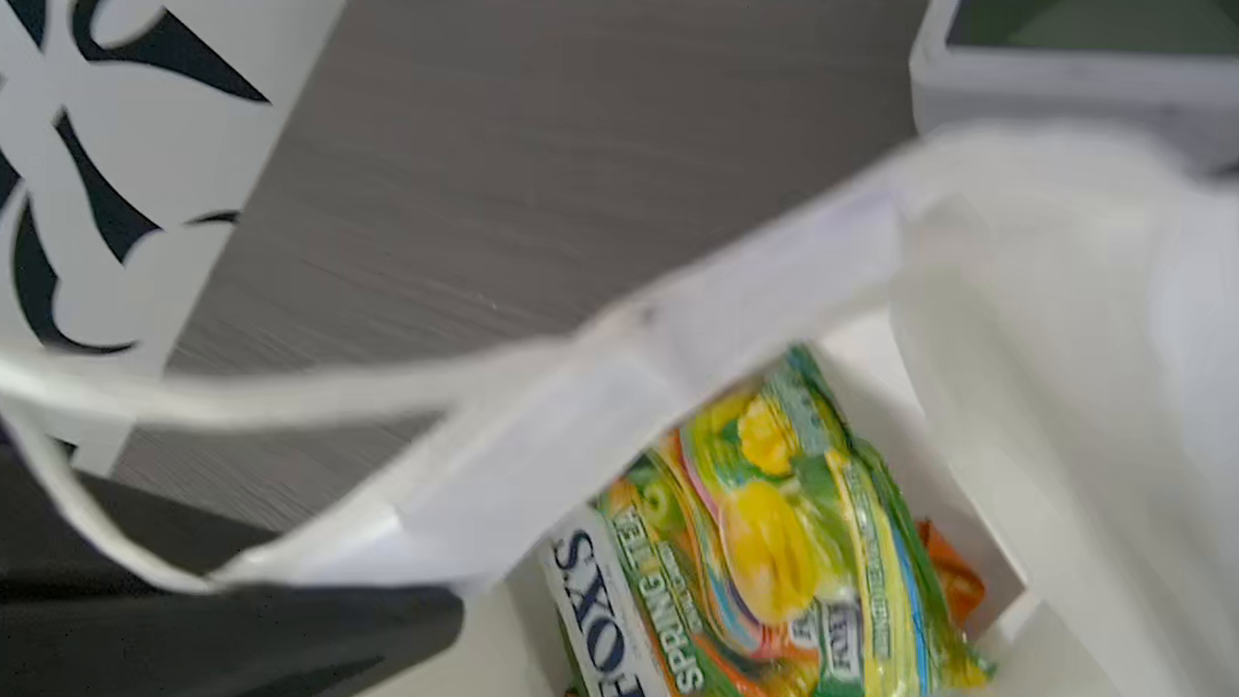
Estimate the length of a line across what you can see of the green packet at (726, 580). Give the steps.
Actual size ≈ 15.1 cm
Opposite edges: (568, 646), (904, 507)
Size in the image = √((904 − 568)² + (646 − 507)²) = 364 px
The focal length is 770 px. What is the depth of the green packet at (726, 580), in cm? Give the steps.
Depth = focal length × actual size / size in the image = 770 × 15.1 / 364 = 31.9 cm
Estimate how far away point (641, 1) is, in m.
0.505
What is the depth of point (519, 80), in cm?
53.3
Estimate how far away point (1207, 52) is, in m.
0.298
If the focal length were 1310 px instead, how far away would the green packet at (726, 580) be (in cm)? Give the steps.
Depth = focal length × actual size / size in the image = 1310 × 15.1 / 364 = 54.3 cm
